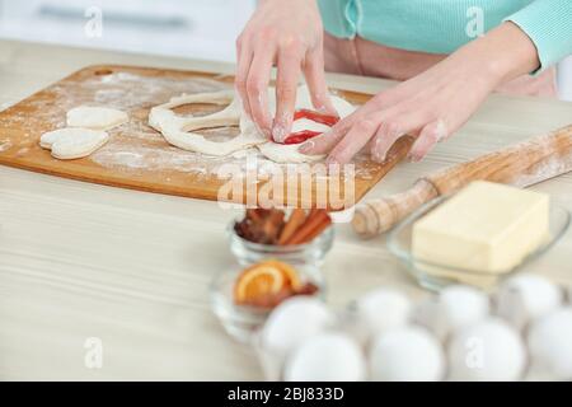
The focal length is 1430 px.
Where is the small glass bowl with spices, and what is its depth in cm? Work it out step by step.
Position in the image: (282, 237)
Edges: (229, 237), (333, 237)
Apparent size = 333 - 229 = 104 px
True size ≈ 8.2 cm
Distance = focal length × true size / apparent size = 1430 × 8.2 / 104 = 112.7 cm
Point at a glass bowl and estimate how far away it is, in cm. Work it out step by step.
Position in the image: (247, 313)
Edges: (215, 314), (322, 279)
Apparent size = √((322 - 215)² + (314 - 279)²) = 113 px
True size ≈ 8.2 cm
Distance = focal length × true size / apparent size = 1430 × 8.2 / 113 = 103.8 cm
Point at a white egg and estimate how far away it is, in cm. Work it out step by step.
Position in the image: (327, 360)
Edges: (286, 364), (362, 356)
Apparent size = √((362 - 286)² + (364 - 356)²) = 76 px
True size ≈ 5.1 cm
Distance = focal length × true size / apparent size = 1430 × 5.1 / 76 = 96.0 cm
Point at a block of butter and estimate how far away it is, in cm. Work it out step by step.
Position in the image: (483, 228)
Edges: (412, 244), (548, 214)
Apparent size = √((548 - 412)² + (244 - 214)²) = 139 px
True size ≈ 10.7 cm
Distance = focal length × true size / apparent size = 1430 × 10.7 / 139 = 110.1 cm
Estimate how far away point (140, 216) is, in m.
1.26
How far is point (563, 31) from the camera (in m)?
1.46
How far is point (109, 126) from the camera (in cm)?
145.9
